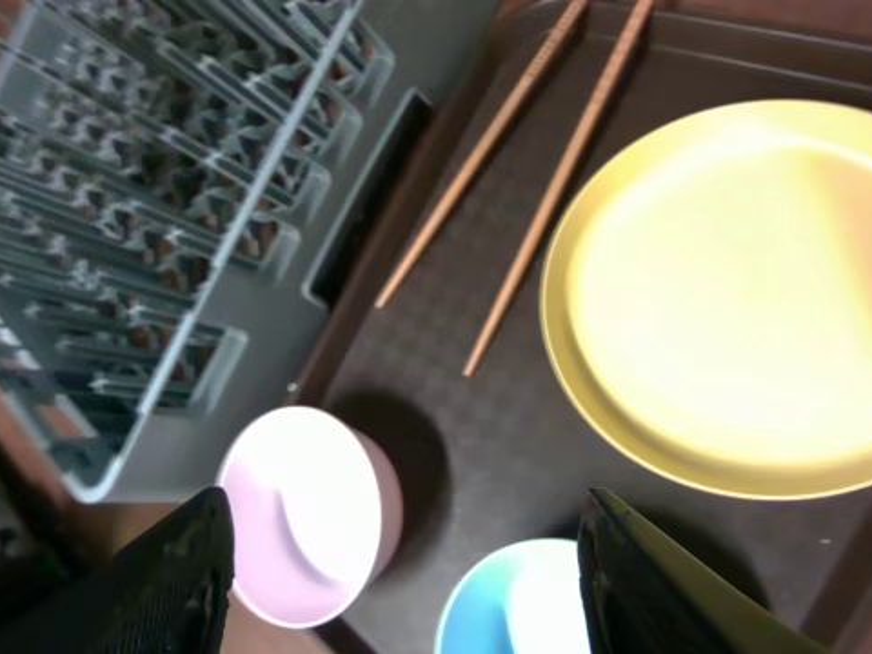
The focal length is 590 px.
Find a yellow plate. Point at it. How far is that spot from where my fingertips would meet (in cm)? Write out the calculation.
Where the fingertips would meet: at (396, 541), depth ≈ 9.5 cm
Yellow plate: at (763, 282), depth ≈ 27.8 cm
Forward = object depth − fingertip depth = 27.8 − 9.5 = 18.3 cm
Right of the fingertips ≈ 17.4 cm
Down from the fingertips ≈ -5.5 cm
Straight-line distance = √(forward² + right² + down²) = √(18.3² + 17.4² + (-5.5)²) = 25.8 cm
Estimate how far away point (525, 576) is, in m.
0.298
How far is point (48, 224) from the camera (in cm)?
54.1
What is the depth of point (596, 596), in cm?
8.6
